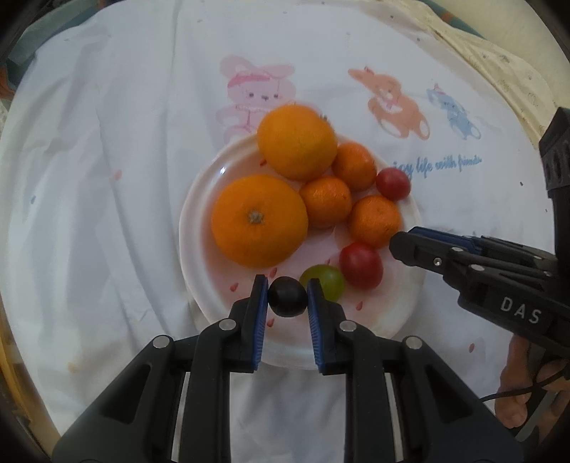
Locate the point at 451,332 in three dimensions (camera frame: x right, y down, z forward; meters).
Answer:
(0.168, 0.105, 0.157)

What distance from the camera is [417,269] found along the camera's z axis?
6.24 inches

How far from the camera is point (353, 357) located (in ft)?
0.199

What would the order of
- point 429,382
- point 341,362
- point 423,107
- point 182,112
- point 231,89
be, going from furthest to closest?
point 423,107
point 231,89
point 182,112
point 341,362
point 429,382

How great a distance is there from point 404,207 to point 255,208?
137 millimetres

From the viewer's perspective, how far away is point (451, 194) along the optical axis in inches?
8.15

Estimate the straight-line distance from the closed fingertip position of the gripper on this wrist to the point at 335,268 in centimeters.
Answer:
4.1

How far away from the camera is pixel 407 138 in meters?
0.218

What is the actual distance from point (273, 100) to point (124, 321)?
0.243m

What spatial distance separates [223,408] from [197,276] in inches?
3.92

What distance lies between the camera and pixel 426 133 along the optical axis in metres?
0.229

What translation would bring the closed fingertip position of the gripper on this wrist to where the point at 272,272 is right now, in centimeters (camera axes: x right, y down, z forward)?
(-1.0, -0.2, 3.4)

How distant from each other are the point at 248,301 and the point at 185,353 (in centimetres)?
3.9

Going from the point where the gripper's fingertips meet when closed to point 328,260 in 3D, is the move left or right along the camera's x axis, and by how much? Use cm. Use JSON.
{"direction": "right", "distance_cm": 3.4}

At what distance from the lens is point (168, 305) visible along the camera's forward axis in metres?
0.131

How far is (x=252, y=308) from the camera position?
0.288ft

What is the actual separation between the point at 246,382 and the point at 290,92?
0.275 meters

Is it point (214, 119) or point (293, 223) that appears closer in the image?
point (293, 223)

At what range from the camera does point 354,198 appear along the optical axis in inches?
6.86

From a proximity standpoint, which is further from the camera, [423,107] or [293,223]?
[423,107]

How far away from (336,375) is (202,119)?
0.252 m

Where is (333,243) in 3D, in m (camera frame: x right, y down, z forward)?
(0.039, 0.012, 0.177)

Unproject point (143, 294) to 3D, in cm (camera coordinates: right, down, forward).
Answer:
(-10.1, 4.7, 12.7)

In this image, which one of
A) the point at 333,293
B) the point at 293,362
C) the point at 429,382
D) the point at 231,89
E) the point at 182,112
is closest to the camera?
the point at 429,382

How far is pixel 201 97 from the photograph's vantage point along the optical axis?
0.186 m

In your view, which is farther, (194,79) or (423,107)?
(423,107)

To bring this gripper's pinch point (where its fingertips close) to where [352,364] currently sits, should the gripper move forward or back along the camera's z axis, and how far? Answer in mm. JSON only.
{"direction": "back", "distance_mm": 72}
